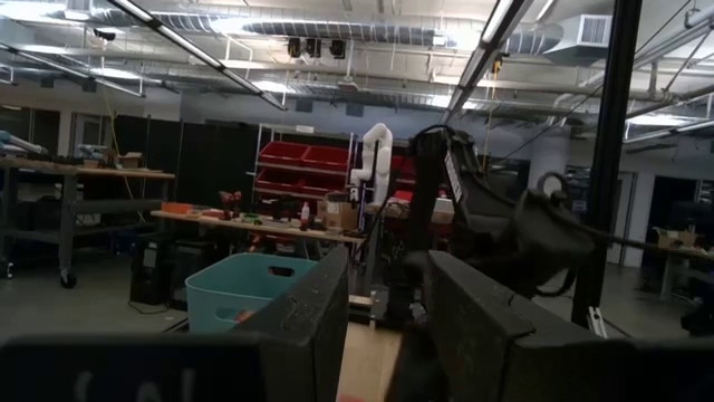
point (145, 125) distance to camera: 442 cm
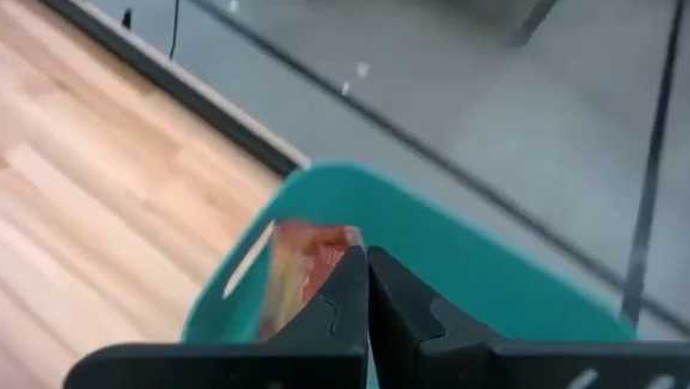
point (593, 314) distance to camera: 29 cm
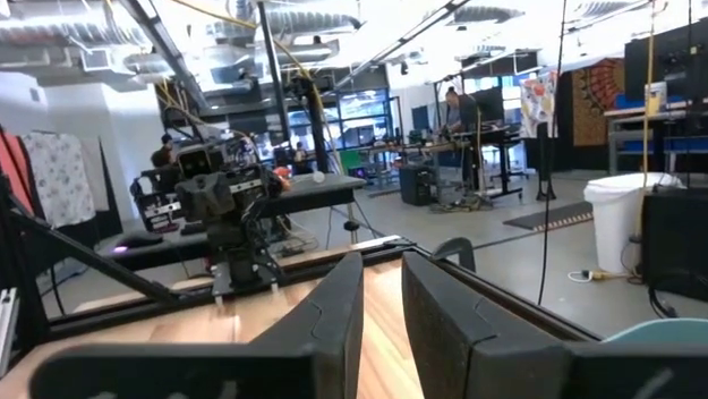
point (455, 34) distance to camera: 523 cm
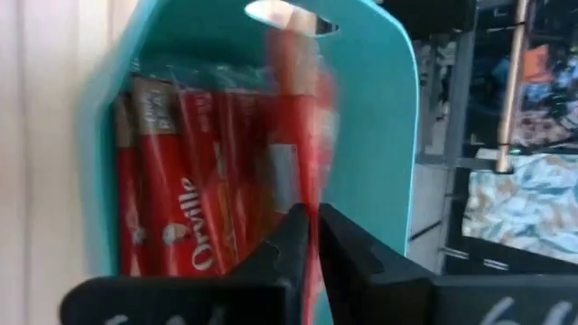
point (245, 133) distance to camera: 16 cm
